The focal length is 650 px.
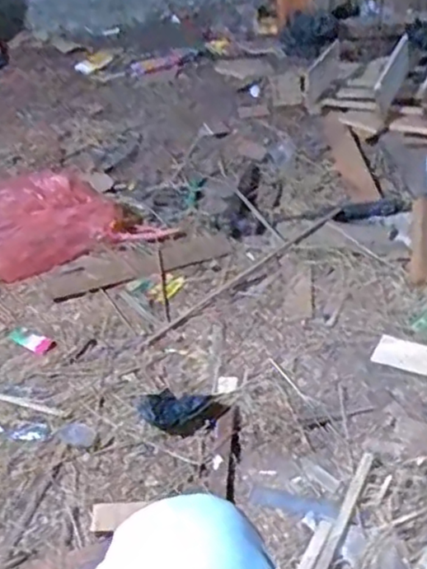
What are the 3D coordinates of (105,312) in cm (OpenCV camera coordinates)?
(-19.5, 5.1, 117.7)

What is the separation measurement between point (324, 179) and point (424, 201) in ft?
0.740

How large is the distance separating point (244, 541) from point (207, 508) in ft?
0.109

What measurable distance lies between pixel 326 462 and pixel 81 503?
1.192 ft

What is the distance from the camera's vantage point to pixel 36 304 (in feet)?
3.912

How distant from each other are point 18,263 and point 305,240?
1.782ft

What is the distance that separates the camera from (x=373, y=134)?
1.472m

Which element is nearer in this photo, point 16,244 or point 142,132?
point 16,244

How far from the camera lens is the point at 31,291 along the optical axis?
1215 millimetres

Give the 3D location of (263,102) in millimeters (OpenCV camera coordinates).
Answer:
(121, -438, 1614)

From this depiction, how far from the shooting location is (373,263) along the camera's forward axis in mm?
1198

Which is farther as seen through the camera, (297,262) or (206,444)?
(297,262)

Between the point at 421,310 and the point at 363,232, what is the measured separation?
21.2cm

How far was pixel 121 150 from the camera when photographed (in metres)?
1.531

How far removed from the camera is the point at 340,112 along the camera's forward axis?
5.012 ft

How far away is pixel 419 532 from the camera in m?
0.837

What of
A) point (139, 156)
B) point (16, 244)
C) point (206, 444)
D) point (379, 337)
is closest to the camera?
point (206, 444)

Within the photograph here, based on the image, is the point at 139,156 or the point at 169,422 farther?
the point at 139,156

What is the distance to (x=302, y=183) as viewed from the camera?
142.3 cm

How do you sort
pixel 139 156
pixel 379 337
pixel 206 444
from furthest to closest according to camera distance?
pixel 139 156 → pixel 379 337 → pixel 206 444

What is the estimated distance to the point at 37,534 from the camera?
89.2 cm

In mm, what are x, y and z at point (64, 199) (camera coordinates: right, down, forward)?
(-286, -162, 1272)

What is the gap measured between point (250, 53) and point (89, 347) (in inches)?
39.99
